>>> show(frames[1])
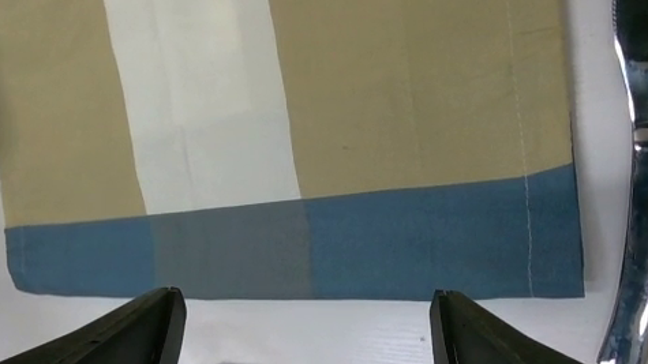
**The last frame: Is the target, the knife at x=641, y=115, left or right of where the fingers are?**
Right

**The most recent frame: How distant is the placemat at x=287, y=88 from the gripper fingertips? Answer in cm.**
19 cm

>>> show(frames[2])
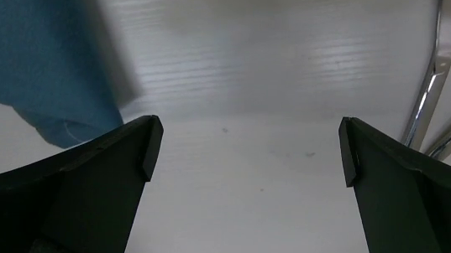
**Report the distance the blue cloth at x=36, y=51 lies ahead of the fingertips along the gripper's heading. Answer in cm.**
3 cm

